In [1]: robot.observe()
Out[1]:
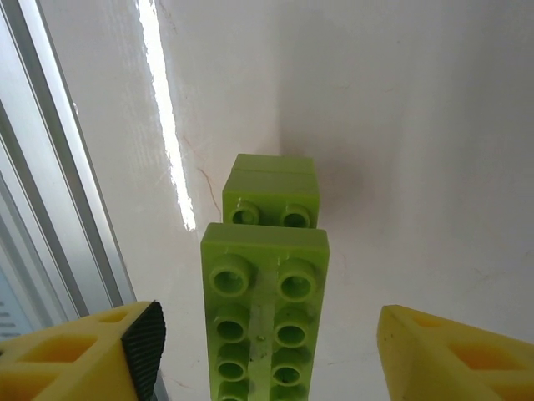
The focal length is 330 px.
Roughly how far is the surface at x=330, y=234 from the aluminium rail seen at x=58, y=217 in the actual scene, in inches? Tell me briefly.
Estimated: 6.8 inches.
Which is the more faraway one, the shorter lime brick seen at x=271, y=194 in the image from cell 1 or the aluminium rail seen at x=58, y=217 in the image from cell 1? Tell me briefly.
The farther one is the aluminium rail.
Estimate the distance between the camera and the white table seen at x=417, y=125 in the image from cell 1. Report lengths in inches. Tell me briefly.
Depth: 6.5 inches.
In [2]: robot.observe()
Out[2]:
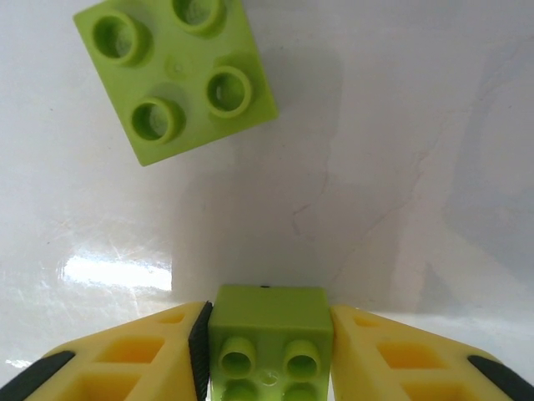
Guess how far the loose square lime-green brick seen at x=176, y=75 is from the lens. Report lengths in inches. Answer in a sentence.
The loose square lime-green brick seen at x=176, y=75 sits about 2.5 inches away.
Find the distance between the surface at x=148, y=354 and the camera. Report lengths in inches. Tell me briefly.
About 2.8 inches from the camera.
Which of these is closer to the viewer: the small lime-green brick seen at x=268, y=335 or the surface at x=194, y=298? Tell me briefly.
It's the small lime-green brick seen at x=268, y=335.
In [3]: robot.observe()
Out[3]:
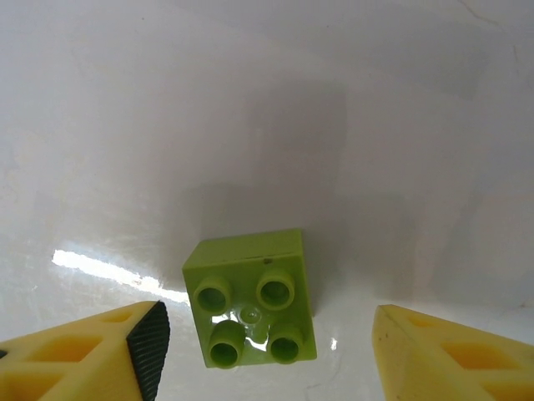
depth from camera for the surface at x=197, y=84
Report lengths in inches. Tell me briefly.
It's 3.6 inches away.
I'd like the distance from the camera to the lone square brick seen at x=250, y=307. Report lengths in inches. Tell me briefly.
The depth is 3.4 inches.
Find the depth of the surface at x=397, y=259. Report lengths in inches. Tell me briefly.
Close to 3.9 inches.
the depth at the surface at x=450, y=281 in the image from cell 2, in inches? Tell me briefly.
Maybe 3.8 inches.
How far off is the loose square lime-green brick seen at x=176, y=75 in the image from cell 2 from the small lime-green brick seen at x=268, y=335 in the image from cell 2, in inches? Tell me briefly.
Around 2.5 inches.
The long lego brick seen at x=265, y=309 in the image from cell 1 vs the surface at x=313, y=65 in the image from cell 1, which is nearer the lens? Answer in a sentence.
That would be the long lego brick seen at x=265, y=309 in the image from cell 1.
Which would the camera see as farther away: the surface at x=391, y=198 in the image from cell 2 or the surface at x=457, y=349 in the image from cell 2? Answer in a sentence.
The surface at x=391, y=198 in the image from cell 2 is farther.
